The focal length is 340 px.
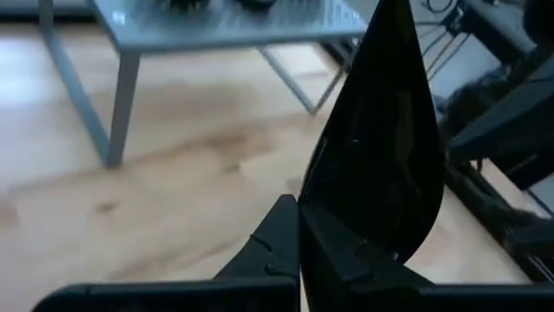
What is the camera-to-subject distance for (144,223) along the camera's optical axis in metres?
0.324

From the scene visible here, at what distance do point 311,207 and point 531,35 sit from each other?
172mm

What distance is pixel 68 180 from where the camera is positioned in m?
0.319

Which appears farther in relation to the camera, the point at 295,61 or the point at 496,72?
the point at 295,61

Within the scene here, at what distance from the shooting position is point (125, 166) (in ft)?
1.158

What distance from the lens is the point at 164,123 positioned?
407 mm

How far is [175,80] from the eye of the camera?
46.0 cm

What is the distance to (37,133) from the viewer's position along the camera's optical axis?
33.5 cm

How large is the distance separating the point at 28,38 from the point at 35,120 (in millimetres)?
132

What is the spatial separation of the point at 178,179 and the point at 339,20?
266 mm

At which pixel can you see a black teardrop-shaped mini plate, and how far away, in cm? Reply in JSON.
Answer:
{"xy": [383, 139], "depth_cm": 10.2}

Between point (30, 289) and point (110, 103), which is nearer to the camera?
point (30, 289)

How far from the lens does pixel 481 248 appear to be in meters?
0.503

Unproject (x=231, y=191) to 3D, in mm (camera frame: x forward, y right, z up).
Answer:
(387, -52, -40)

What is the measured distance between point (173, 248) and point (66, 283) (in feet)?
0.292

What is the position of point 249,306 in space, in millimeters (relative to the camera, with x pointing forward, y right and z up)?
(36, -3, -16)

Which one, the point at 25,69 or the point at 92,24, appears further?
the point at 92,24

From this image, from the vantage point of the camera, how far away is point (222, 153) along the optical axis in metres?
0.416
